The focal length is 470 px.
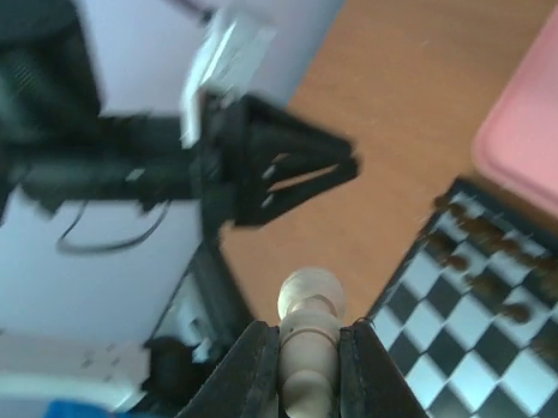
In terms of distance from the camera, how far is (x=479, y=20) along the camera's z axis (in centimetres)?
46.5

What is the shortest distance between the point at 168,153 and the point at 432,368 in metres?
0.277

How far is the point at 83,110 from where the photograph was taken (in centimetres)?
25.1

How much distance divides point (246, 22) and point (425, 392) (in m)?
0.322

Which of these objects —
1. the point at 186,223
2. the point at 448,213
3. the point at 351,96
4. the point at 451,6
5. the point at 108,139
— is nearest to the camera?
the point at 108,139

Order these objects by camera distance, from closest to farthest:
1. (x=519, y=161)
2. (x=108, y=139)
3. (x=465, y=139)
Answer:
(x=108, y=139), (x=519, y=161), (x=465, y=139)

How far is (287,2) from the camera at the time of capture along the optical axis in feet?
2.363

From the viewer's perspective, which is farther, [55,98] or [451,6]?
[451,6]

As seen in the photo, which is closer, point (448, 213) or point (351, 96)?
point (448, 213)

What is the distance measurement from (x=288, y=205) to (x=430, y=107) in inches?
10.74

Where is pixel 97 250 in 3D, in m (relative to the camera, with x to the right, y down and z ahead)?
(-0.308, 0.071, 0.825)

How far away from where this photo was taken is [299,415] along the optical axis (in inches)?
3.31

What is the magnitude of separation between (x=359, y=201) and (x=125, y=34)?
0.416m

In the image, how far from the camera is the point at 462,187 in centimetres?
41.2

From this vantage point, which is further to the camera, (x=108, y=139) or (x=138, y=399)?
(x=138, y=399)

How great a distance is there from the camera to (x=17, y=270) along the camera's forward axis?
2.586ft

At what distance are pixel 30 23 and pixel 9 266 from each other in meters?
0.671

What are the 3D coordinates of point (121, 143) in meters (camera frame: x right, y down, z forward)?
(-0.090, -0.038, 0.275)

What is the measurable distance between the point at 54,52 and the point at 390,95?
413mm

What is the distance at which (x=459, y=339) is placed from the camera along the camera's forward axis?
0.377m

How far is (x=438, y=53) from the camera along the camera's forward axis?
1.647 ft

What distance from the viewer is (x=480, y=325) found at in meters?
0.364

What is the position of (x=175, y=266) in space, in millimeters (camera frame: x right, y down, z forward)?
(-190, 106, 894)
